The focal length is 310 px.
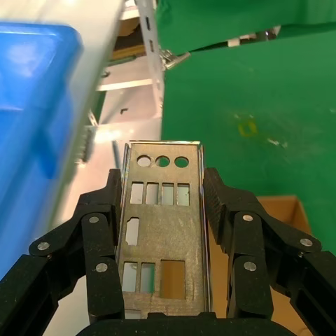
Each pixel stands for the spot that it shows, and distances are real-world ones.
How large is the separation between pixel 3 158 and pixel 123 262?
0.073 m

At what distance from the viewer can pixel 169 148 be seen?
0.183 metres

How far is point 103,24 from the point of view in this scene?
329 mm

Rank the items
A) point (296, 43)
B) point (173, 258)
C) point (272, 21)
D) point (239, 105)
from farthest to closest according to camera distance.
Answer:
point (272, 21) → point (296, 43) → point (239, 105) → point (173, 258)

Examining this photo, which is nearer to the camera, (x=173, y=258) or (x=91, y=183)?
(x=173, y=258)

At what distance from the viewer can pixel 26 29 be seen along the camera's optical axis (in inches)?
7.79

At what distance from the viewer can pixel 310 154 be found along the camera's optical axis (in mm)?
539

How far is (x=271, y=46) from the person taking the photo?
2.515 ft

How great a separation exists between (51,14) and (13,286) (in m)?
0.362

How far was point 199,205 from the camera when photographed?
0.531 feet

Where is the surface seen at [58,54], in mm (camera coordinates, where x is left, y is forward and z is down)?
(67, 180, -69)

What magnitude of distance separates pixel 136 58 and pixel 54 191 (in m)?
1.611

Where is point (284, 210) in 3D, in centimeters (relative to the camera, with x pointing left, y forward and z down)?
(-16.0, 43.8, 5.9)

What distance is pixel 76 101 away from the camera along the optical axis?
0.245 metres

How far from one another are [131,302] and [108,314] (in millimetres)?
59

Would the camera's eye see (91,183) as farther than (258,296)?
Yes

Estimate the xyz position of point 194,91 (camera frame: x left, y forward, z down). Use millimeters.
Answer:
(-58, 696, -171)

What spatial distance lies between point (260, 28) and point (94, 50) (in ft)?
3.699

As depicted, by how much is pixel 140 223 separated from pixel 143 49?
1.644 m

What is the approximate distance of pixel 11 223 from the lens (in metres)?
0.149

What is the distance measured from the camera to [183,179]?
17.1 cm

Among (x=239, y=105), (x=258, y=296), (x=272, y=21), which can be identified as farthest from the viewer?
(x=272, y=21)
